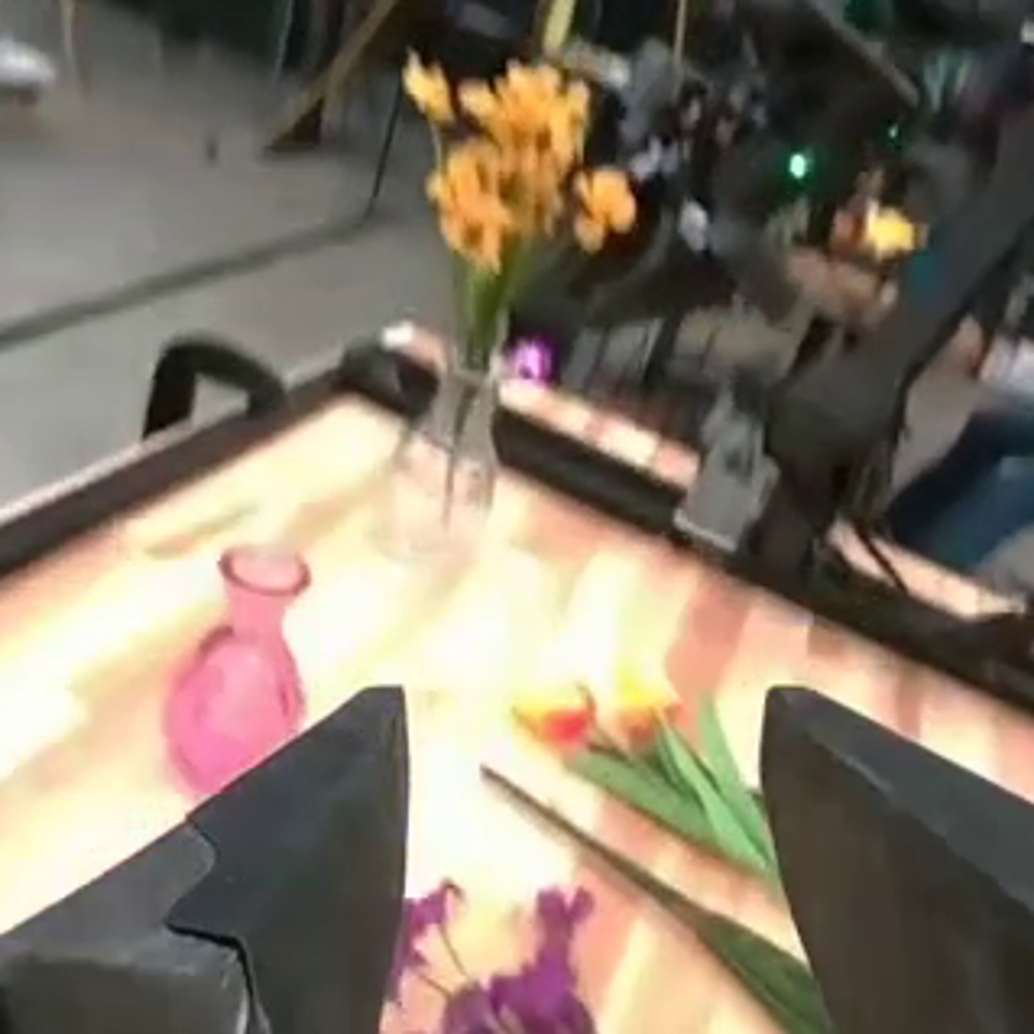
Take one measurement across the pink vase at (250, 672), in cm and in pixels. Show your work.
Real size ≈ 4.8 cm
Edge pixels: (181, 669), (298, 675)
Apparent size = sqrt((298 - 181)^2 + (675 - 669)^2) = 117 px
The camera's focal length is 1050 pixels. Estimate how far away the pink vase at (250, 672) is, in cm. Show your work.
Depth = focal length * real size / apparent size = 1050 * 4.8 / 117 = 43.1 cm
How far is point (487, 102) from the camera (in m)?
0.520
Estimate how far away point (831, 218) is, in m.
0.555
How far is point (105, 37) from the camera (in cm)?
509.7
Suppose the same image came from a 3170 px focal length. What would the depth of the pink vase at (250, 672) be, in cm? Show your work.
Depth = focal length * real size / apparent size = 3170 * 4.8 / 117 = 130.1 cm
